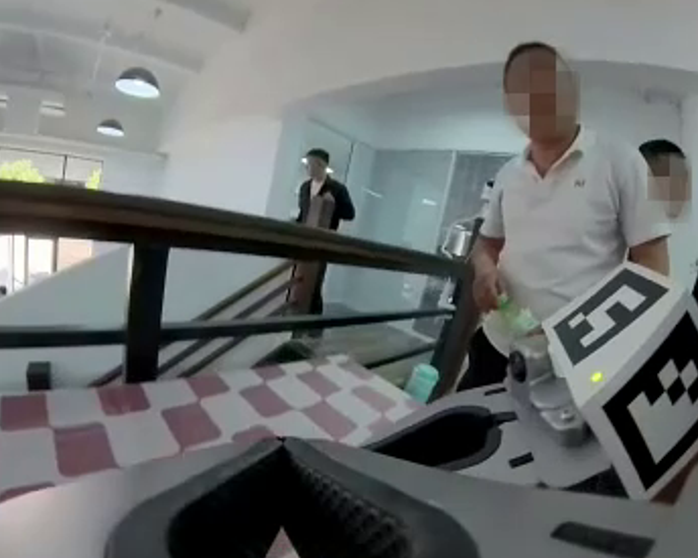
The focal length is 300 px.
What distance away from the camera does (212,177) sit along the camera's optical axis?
14.111 feet

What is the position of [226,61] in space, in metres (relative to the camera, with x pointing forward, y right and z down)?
(3.914, -1.728, -3.396)

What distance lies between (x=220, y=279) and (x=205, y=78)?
437.6 centimetres

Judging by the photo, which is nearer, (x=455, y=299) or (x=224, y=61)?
(x=455, y=299)

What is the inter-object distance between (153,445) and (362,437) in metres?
0.302

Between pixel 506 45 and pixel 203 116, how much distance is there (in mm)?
4469

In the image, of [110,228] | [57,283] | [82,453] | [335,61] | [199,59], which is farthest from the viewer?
[199,59]

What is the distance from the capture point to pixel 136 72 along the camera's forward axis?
2631 millimetres

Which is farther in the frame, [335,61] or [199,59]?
[199,59]

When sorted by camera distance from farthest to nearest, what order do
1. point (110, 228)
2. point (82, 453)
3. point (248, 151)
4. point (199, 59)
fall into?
point (199, 59) > point (248, 151) > point (110, 228) > point (82, 453)

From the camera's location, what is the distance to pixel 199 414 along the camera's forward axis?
0.361 m

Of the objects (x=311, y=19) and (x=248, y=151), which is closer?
(x=311, y=19)

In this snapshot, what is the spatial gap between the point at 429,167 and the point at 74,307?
430.8cm

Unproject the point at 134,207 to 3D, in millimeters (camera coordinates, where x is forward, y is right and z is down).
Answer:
(399, -329, -117)

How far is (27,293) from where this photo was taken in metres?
1.191

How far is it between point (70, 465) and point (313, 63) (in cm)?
347.7

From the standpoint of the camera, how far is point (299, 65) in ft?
9.431

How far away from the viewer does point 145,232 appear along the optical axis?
0.421 metres

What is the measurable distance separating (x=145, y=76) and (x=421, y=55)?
3.038 m

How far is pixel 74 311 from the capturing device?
1345 mm

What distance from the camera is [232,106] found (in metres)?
3.763

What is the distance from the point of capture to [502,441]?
0.431 ft

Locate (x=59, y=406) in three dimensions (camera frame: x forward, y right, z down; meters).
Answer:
(0.258, -0.355, 0.162)
